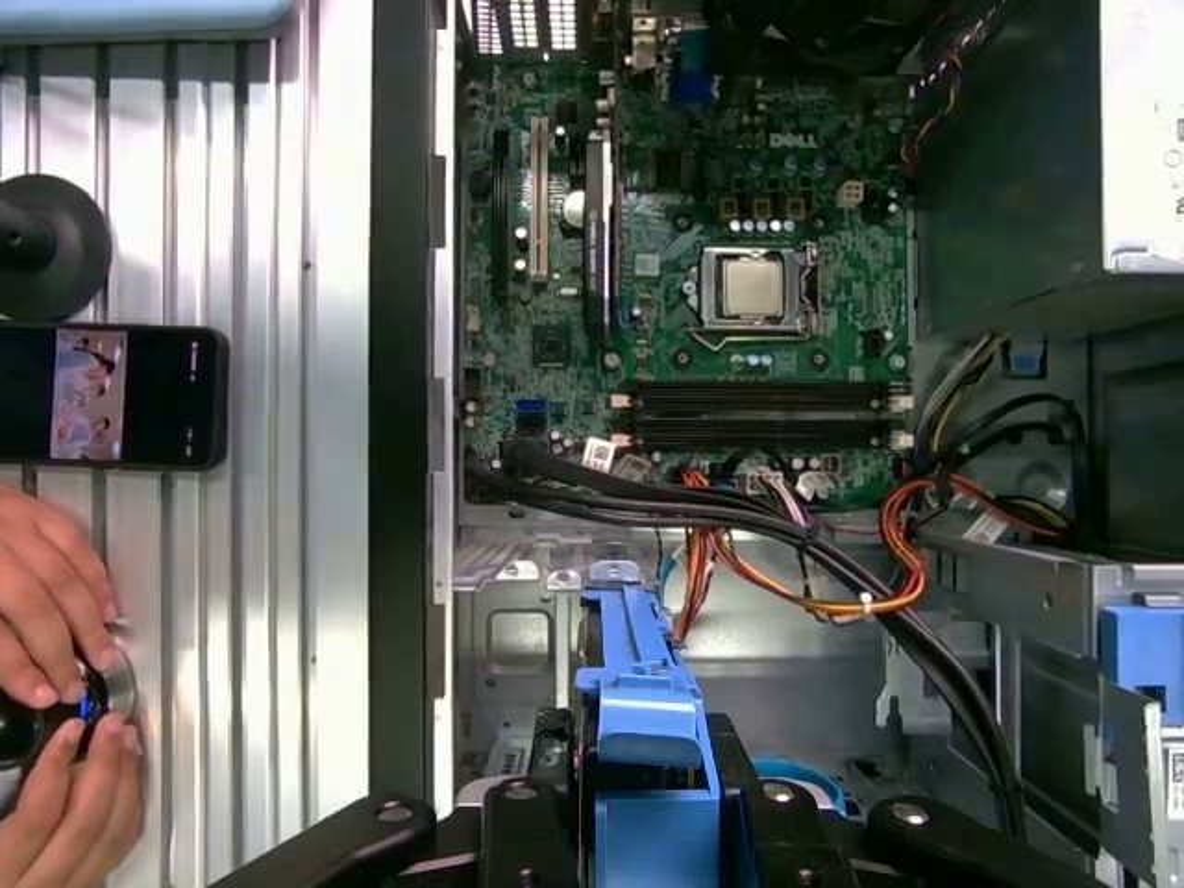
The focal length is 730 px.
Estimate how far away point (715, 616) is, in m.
0.411
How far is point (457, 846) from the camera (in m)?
0.103
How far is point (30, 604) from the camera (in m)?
0.361
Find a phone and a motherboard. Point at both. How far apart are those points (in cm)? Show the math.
Phone: pixel (100, 396), depth ≈ 39.8 cm
Motherboard: pixel (689, 250), depth ≈ 39.8 cm
Difference across the image ≈ 33.2 cm
Depth difference = 39.8 - 39.8 = 0.0 cm
Distance = sqrt(difference across the image^2 + depth difference^2) = sqrt(33.2^2 + 0.0^2) = 33.2 cm
